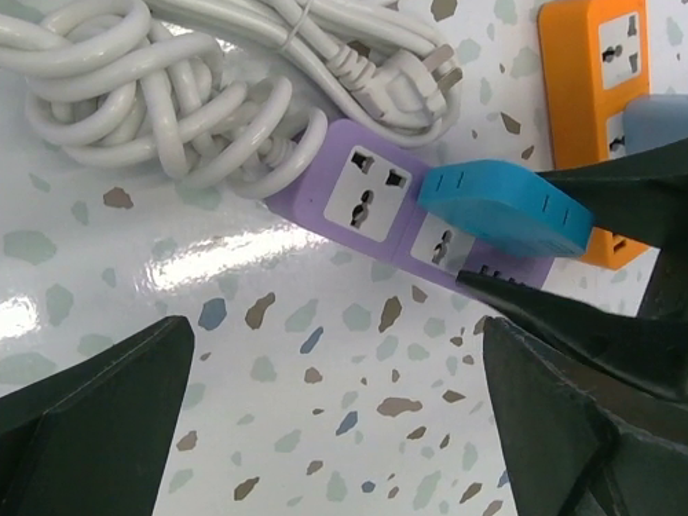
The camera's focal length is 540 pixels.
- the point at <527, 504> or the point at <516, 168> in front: point at <527, 504>
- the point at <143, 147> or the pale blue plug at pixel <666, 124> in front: point at <143, 147>
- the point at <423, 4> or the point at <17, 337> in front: point at <17, 337>
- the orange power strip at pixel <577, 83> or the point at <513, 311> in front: point at <513, 311>
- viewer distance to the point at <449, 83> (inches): 9
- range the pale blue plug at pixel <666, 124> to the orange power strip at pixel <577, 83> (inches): 2
